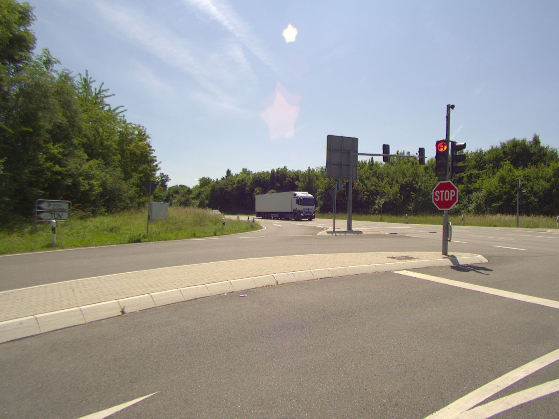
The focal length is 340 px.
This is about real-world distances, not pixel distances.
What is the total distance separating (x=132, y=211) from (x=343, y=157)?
15.2m

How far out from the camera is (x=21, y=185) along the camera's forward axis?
16046 mm

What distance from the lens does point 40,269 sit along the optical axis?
8492 millimetres

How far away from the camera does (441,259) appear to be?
9858 mm

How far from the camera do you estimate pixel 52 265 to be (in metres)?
9.06

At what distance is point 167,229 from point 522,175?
156ft

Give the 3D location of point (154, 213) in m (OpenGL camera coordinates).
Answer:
(-7.81, -0.21, -21.83)

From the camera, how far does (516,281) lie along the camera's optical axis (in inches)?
281

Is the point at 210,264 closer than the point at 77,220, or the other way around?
the point at 210,264

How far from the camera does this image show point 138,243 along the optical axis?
14326 mm

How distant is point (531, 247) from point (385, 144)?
1436 cm

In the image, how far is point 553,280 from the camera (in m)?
7.13

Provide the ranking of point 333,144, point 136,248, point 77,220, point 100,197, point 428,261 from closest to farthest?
point 428,261
point 136,248
point 77,220
point 100,197
point 333,144

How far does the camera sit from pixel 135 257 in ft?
34.2

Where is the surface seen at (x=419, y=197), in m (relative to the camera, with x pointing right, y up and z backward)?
(22.00, 1.76, -53.35)

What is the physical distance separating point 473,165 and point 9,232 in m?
58.4

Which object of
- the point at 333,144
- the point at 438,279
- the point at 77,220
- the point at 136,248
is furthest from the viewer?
the point at 333,144

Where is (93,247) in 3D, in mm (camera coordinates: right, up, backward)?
(-6985, -1359, -13139)

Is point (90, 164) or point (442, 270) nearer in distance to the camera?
point (442, 270)

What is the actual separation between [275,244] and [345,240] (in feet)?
12.0

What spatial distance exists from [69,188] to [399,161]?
2098 inches

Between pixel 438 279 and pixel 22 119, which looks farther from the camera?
pixel 22 119

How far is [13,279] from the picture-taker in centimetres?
759
